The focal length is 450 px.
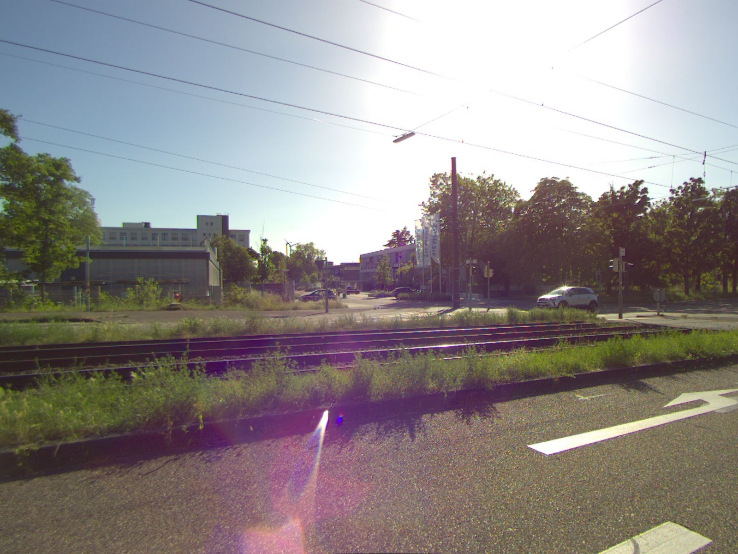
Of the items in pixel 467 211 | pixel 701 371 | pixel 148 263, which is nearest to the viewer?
pixel 701 371

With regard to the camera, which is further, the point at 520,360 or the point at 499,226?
the point at 499,226

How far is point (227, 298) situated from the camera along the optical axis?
2725 cm

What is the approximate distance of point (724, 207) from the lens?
59.7m

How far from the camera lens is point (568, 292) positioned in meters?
27.8

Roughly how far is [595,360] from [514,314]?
1052 centimetres

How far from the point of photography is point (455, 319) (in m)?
15.9

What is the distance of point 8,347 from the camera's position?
9.06 meters

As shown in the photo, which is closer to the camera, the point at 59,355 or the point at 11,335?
the point at 59,355

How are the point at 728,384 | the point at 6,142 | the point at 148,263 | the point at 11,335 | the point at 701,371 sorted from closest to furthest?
1. the point at 728,384
2. the point at 701,371
3. the point at 11,335
4. the point at 6,142
5. the point at 148,263

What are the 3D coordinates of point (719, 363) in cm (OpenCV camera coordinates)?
(664, 156, 832)

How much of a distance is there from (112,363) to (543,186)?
4626cm

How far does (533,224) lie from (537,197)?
364 centimetres

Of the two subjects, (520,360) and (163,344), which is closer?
(520,360)

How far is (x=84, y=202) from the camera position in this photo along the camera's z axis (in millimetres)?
81741

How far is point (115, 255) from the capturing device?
42616mm

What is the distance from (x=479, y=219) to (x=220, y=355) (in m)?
53.9

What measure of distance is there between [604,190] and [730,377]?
44.5 metres

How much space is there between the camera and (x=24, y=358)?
317 inches

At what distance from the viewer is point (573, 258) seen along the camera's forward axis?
44717 millimetres

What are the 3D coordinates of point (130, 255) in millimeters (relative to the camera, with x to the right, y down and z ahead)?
(-22019, -1876, 43032)

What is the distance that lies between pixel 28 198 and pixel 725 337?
3017cm

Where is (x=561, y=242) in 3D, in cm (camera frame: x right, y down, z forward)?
(1857, -317, 4314)
